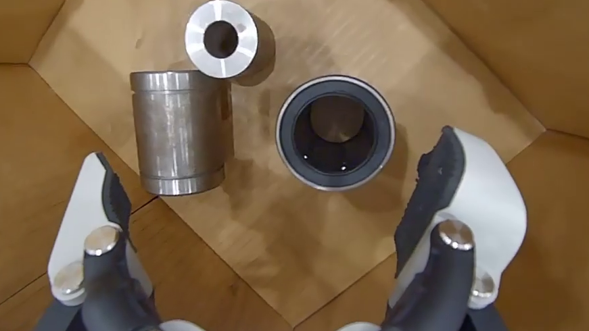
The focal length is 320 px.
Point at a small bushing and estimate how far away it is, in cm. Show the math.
Location: (228, 39)
Edge pixels: (206, 74), (249, 13)
Span in pixels = √((249 − 206)² + (74 − 13)²) = 75 px
Real span ≈ 3.7 cm
Depth = focal length × real span / span in pixels = 320 × 3.7 / 75 = 15.8 cm
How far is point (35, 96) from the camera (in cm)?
21.9
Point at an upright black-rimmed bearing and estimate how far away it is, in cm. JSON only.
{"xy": [335, 132], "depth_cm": 20.3}
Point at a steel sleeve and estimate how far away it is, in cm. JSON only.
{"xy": [176, 132], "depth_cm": 17.3}
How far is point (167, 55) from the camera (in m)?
0.217
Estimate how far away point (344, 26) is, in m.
0.194
